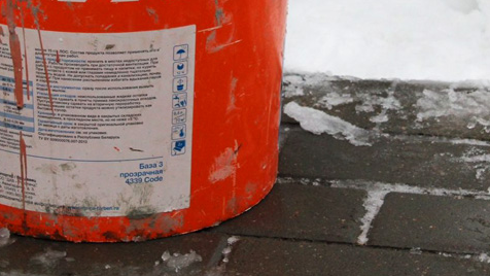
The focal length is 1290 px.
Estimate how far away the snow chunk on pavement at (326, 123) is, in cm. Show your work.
Edges: (282, 109), (369, 138)
Real size ≈ 18.7 cm
Apparent size = sqrt((369 - 282)^2 + (138 - 109)^2) = 92 px
Distance = focal length * real size / apparent size = 1290 * 18.7 / 92 = 262.2 cm
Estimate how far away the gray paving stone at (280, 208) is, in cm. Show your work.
Edges: (220, 224), (358, 232)
Real size ≈ 25.1 cm
Apparent size = sqrt((358 - 220)^2 + (232 - 224)^2) = 138 px
Distance = focal length * real size / apparent size = 1290 * 25.1 / 138 = 234.6 cm
